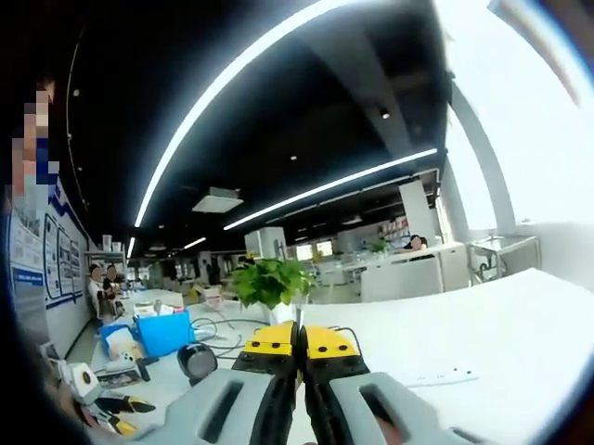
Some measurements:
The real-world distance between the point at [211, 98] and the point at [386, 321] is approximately 2.13 m.
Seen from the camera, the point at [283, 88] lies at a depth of 1.77 m.
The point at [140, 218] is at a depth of 3.56 m.
